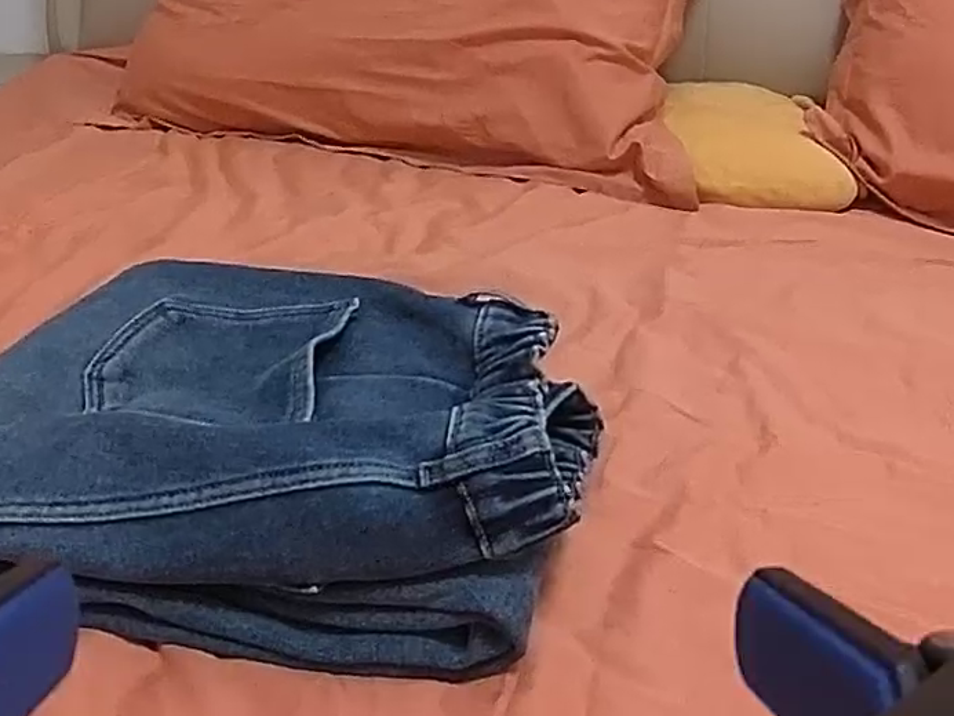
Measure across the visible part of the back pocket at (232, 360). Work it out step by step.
Real span ≈ 13.2 cm
Edge pixels: (91, 359), (315, 361)
Span in pixels = √((315 - 91)² + (361 - 359)²) = 224 px
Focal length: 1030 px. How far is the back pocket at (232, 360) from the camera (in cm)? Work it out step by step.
Depth = focal length · real span / span in pixels = 1030 · 13.2 / 224 = 60.7 cm
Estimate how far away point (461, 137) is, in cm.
104.3
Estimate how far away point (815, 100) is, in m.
1.123
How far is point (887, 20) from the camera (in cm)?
99.3
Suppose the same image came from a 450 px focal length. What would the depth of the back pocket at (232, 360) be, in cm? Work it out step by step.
Depth = focal length · real span / span in pixels = 450 · 13.2 / 224 = 26.5 cm
